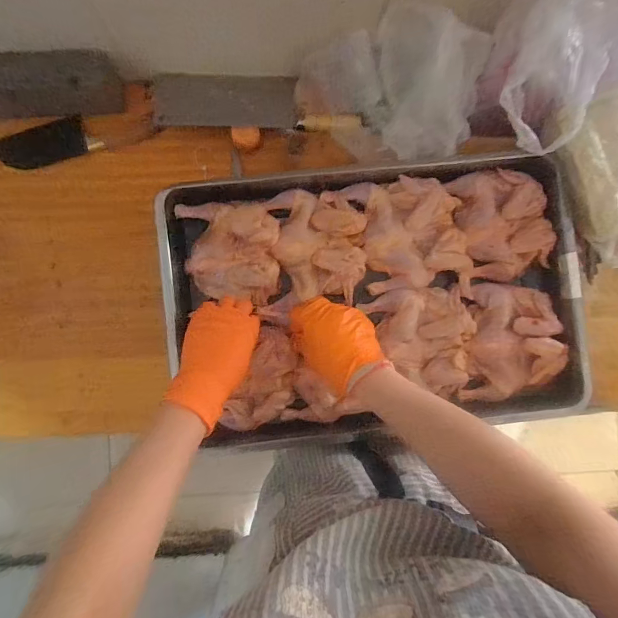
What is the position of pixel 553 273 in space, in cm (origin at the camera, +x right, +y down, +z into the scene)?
(36.9, -5.4, 59.3)

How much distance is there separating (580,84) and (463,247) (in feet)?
0.801

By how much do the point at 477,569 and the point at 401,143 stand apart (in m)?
0.523

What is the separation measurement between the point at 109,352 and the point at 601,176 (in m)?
0.796

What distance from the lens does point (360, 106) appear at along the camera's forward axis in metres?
0.651

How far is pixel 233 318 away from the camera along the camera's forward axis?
495 mm

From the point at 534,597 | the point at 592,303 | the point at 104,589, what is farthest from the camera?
the point at 592,303

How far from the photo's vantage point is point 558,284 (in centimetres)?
59.1

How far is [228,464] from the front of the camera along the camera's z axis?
1470 millimetres

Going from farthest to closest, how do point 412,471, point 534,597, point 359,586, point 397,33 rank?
point 397,33 → point 412,471 → point 359,586 → point 534,597

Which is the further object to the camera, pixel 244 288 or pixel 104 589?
pixel 244 288

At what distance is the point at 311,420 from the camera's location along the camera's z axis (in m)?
0.577

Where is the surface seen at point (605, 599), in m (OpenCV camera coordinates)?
(0.200, 0.196, 0.265)

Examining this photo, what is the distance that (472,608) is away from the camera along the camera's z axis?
0.815 ft

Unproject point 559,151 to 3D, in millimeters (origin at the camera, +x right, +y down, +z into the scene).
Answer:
(344, -216, 540)

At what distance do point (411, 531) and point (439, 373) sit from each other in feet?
0.865

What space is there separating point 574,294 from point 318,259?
0.380 m

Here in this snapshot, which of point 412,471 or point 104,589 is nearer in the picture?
point 104,589

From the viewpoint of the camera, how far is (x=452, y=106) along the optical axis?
21.28 inches

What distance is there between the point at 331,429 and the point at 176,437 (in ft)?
0.869

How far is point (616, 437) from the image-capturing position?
1.492 meters

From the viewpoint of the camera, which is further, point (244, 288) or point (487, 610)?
point (244, 288)

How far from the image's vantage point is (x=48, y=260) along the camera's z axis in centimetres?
65.7
